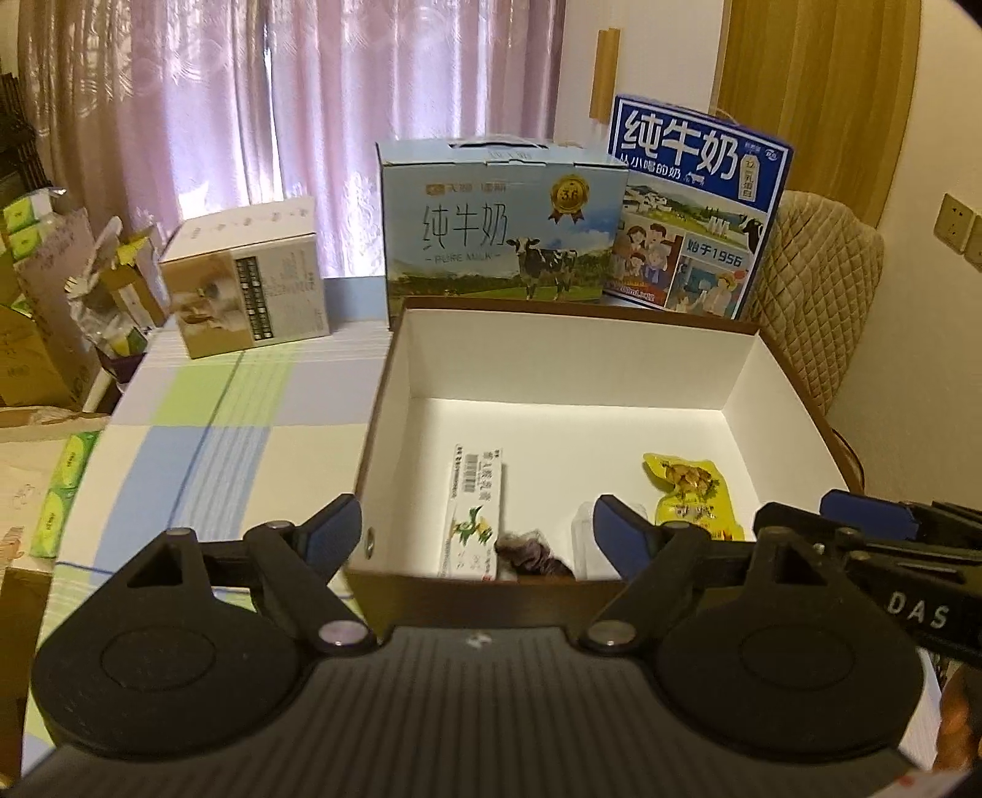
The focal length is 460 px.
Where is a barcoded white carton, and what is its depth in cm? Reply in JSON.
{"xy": [468, 555], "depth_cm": 30.3}
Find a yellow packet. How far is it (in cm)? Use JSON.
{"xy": [697, 497], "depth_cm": 35.1}
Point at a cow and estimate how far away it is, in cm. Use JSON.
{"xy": [537, 261], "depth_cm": 51.3}
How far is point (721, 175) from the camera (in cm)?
45.2
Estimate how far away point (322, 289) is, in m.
0.48
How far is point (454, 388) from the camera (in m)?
0.44
